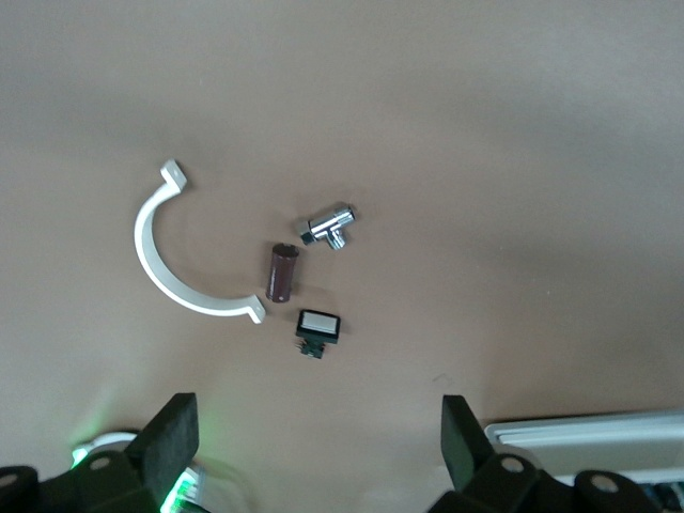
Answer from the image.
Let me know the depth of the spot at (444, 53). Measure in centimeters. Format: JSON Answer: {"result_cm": 35.5}
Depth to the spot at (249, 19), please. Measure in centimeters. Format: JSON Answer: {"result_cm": 34.9}
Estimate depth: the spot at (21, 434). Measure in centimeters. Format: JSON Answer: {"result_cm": 64.3}
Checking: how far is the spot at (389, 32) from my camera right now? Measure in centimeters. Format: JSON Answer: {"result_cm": 34.9}
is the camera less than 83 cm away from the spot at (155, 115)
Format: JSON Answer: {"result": true}
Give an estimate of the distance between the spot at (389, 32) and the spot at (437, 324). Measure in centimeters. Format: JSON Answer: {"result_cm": 31.9}
